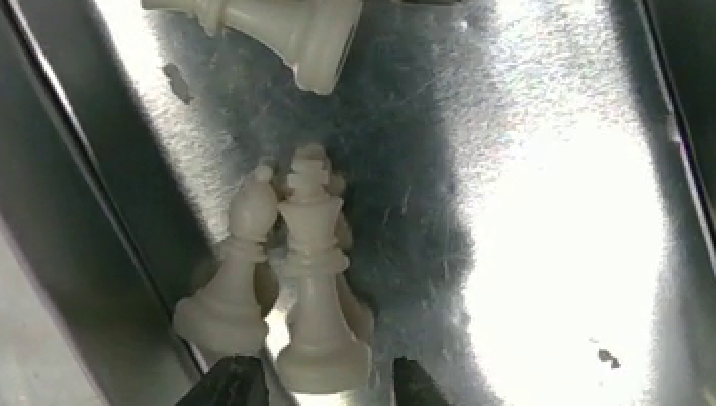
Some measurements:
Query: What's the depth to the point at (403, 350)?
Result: 19.5 centimeters
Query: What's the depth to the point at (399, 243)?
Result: 18.8 centimeters
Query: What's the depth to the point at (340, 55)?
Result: 16.1 centimeters
